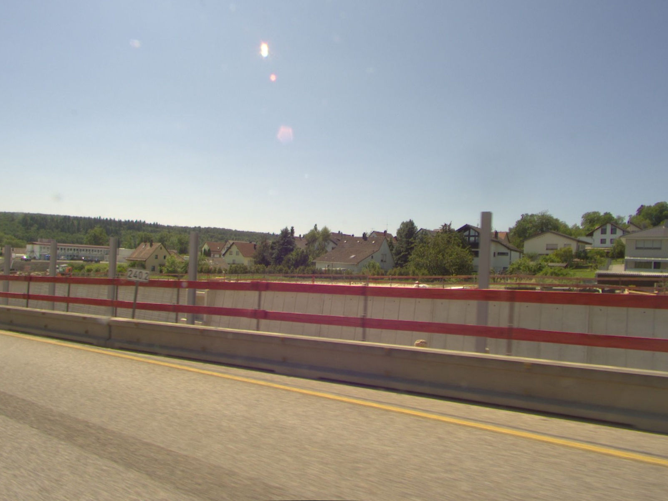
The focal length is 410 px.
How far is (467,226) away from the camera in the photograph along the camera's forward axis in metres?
81.6

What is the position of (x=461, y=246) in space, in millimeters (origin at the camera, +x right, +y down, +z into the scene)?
(18584, -495, 61065)

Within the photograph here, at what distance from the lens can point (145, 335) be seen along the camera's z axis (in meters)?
6.82

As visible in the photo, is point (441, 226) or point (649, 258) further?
point (441, 226)

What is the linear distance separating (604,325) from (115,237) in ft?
94.1

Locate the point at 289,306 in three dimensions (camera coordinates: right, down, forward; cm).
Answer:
(-426, 510, 3842)

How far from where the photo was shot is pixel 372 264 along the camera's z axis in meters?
68.1

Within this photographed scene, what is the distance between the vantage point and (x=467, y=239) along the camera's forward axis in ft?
250

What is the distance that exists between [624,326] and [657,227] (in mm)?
49548

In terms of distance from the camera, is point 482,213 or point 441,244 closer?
point 482,213

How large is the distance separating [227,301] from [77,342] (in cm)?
3528

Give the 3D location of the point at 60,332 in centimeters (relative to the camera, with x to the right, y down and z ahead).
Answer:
(-547, 158, 789)

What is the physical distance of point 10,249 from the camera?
22.1 meters

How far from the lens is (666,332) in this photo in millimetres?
25365

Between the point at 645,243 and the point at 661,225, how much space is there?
4.92 meters

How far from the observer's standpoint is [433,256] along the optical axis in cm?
6086

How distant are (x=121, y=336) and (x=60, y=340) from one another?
1.76 m

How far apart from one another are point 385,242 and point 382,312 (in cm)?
4365

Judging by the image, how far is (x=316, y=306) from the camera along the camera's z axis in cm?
3706

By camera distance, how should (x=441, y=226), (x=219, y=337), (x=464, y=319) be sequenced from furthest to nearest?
1. (x=441, y=226)
2. (x=219, y=337)
3. (x=464, y=319)

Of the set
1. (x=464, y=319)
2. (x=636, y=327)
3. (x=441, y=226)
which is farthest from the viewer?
(x=441, y=226)

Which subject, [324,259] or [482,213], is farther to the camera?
[324,259]

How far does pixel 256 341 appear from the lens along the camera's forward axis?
38.4m
